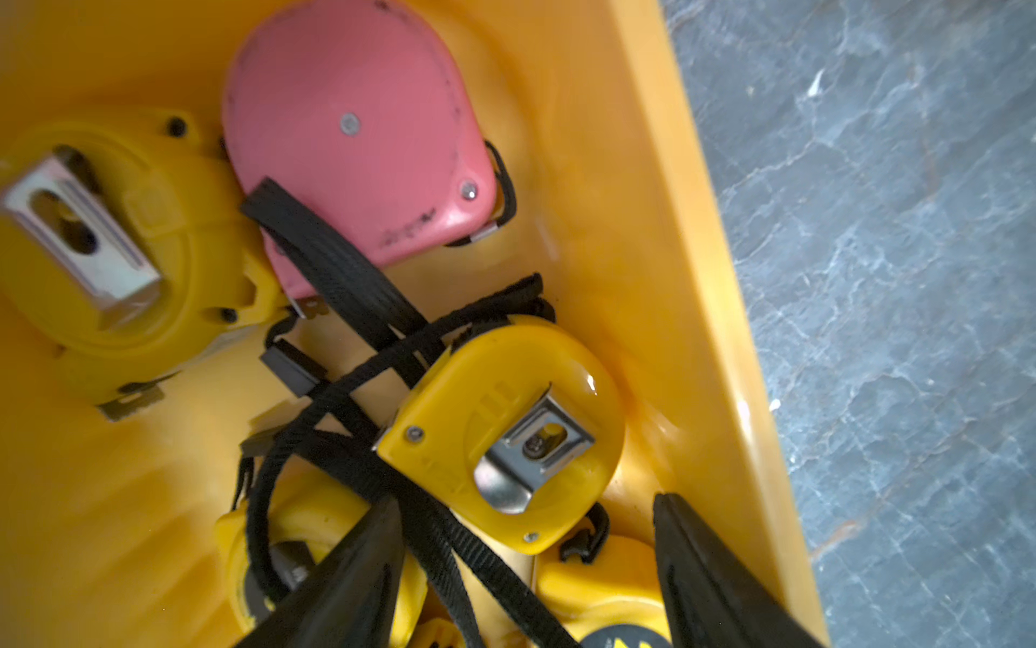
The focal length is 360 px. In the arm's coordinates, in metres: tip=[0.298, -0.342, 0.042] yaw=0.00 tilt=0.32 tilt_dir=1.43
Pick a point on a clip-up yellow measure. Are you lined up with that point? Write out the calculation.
Clip-up yellow measure: pixel (505, 433)
Where the gripper would land: (522, 520)
Gap right in the picture: about -0.005 m
Gap up in the picture: about 0.026 m
Picture right, in the arm's axes = (cos(yaw), sin(yaw)) = (cos(0.00), sin(0.00)) = (1.000, 0.000)
Picture up, in the arm's axes = (-sin(yaw), cos(yaw)) = (0.000, 1.000)
Move = gap right * picture right + gap up * picture up = -0.005 * (1.000, 0.000) + 0.026 * (0.000, 1.000) = (-0.005, 0.026) m
Target = tip + move = (0.298, -0.342) + (-0.005, 0.026) = (0.293, -0.316) m
Distance to move = sqrt((-0.005)^2 + 0.026^2) = 0.026 m
Lined up (within 0.02 m)? 0.026 >= 0.02, so no
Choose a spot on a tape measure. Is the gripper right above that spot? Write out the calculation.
Tape measure: pixel (135, 266)
Where the gripper would land: (522, 520)
Gap right in the picture: about -0.087 m
Gap up in the picture: about 0.062 m
Picture right, in the arm's axes = (cos(yaw), sin(yaw)) = (cos(0.00), sin(0.00)) = (1.000, 0.000)
Picture up, in the arm's axes = (-sin(yaw), cos(yaw)) = (0.000, 1.000)
Move = gap right * picture right + gap up * picture up = -0.087 * (1.000, 0.000) + 0.062 * (0.000, 1.000) = (-0.087, 0.062) m
Target = tip + move = (0.298, -0.342) + (-0.087, 0.062) = (0.211, -0.280) m
Distance to move = sqrt((-0.087)^2 + 0.062^2) = 0.107 m
Lined up (within 0.02 m)? 0.107 >= 0.02, so no
